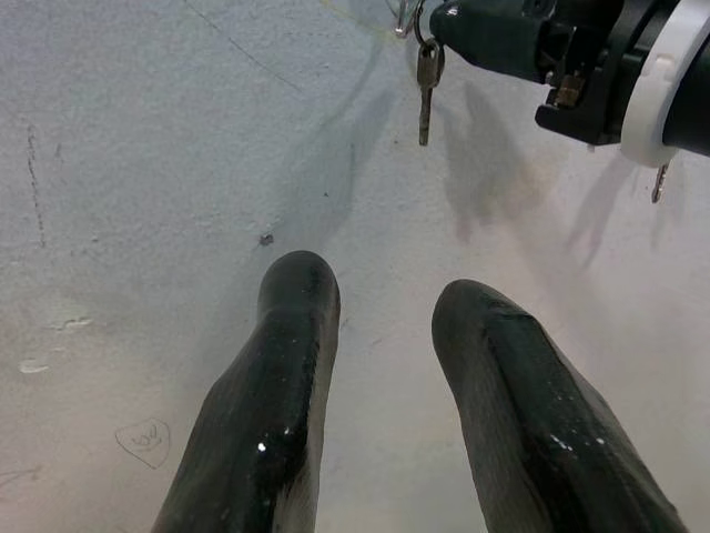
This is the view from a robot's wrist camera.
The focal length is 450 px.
1. Find the depth of the spot at [281, 272].
a: 394mm
b: 91mm
c: 242mm
d: 148mm
b
2. The spot at [682, 309] and the spot at [257, 211]: which is further from the camera?
a: the spot at [257, 211]
b: the spot at [682, 309]
b
3. Let me know the depth of the spot at [357, 332].
a: 67mm
b: 145mm
c: 313mm
d: 31mm
c
4. Which sits further from the lens, the spot at [94, 57] or the spot at [376, 170]?
a: the spot at [94, 57]
b: the spot at [376, 170]
b
5. Can you tell how far the spot at [310, 292] is from the camera?
a: 43mm
b: 83mm
b
